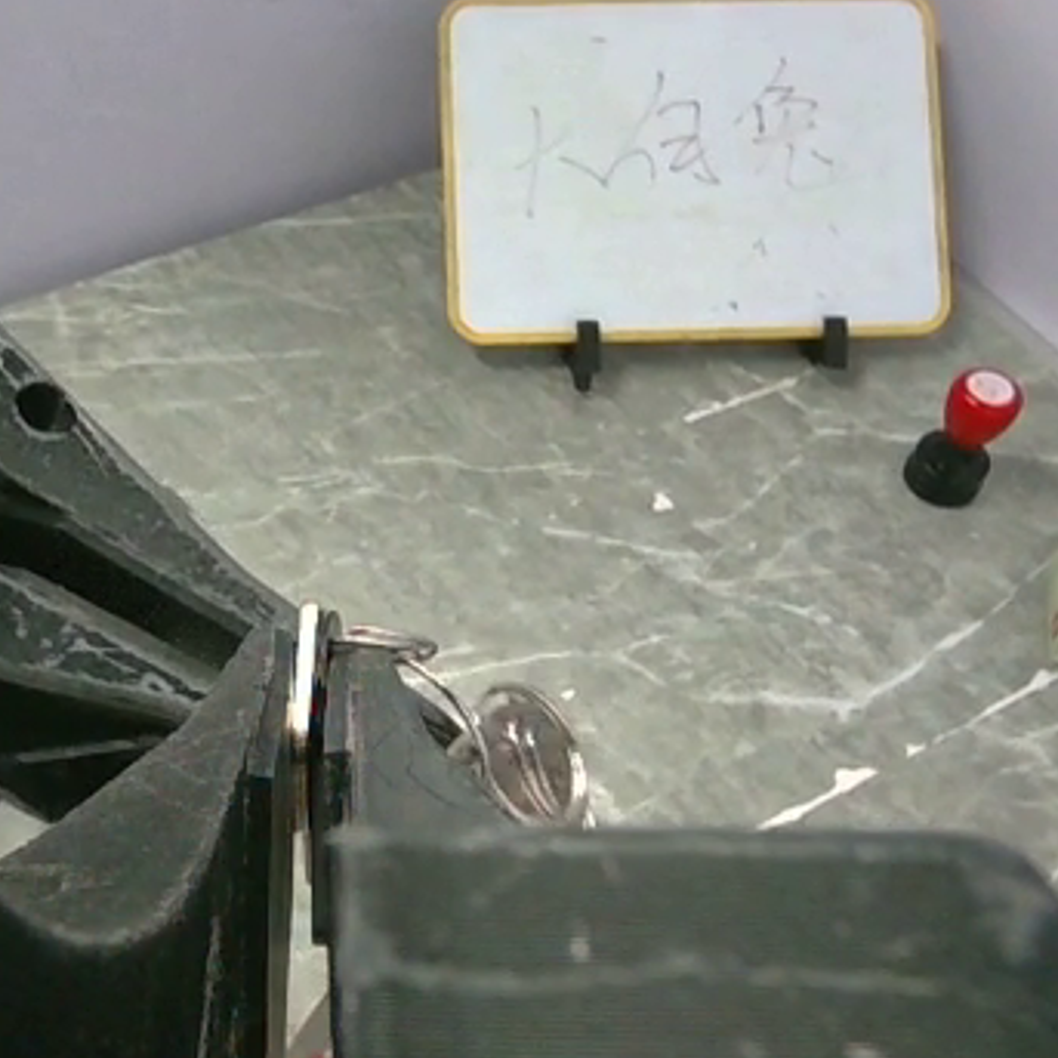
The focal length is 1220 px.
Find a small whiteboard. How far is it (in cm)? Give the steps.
Position in the image: (673, 165)
Edge pixels: (446, 170), (940, 161)
Size in pixels = √((940 - 446)² + (170 - 161)²) = 494 px
Physical size ≈ 29.8 cm
Distance from the camera = focal length · physical size / size in pixels = 1220 · 29.8 / 494 = 73.6 cm
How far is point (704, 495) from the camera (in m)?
0.671
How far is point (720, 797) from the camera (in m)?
0.561
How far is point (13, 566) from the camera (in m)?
0.179
